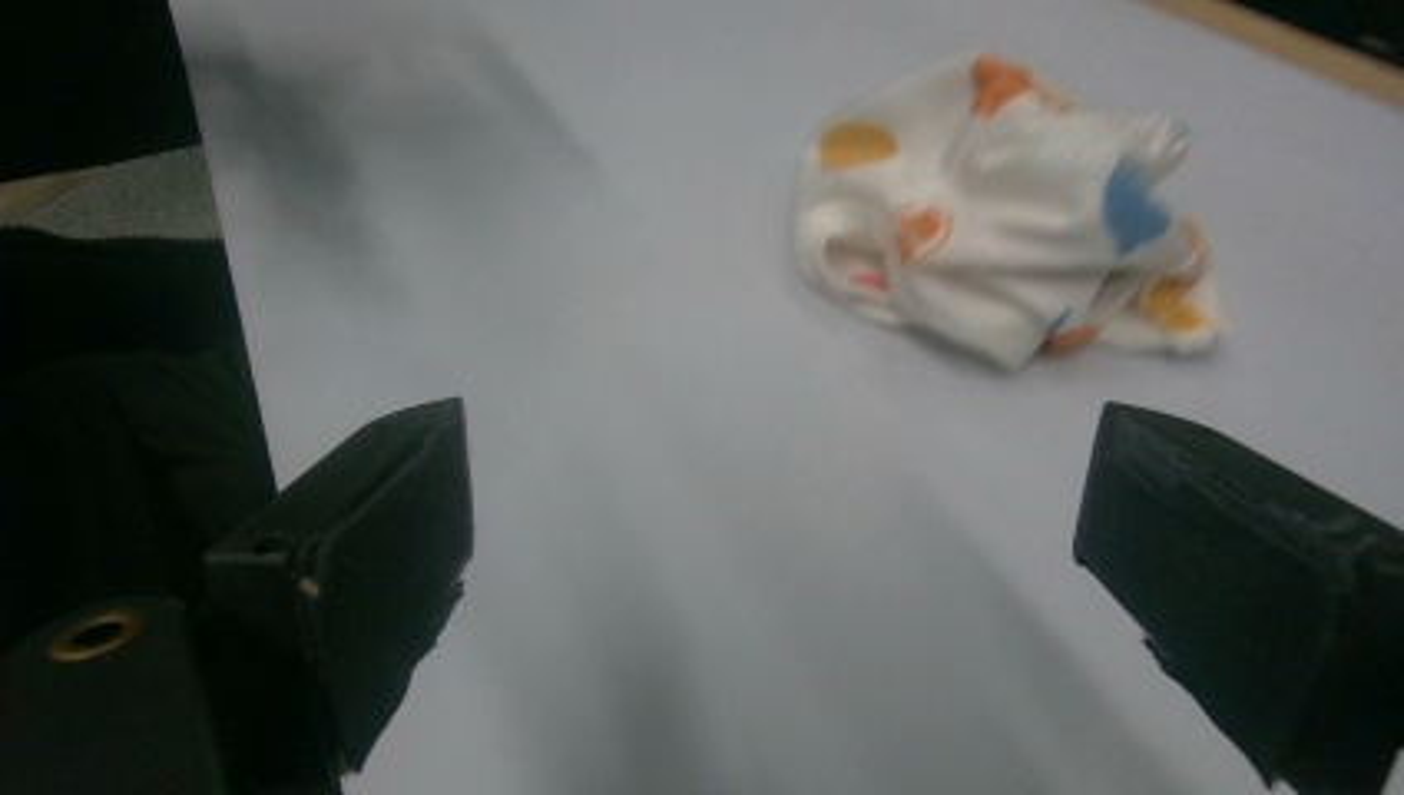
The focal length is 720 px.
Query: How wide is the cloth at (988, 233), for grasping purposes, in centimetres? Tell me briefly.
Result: Approximately 10.6 cm.
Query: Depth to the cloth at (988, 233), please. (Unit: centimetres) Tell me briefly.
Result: Looks like 20.9 cm.
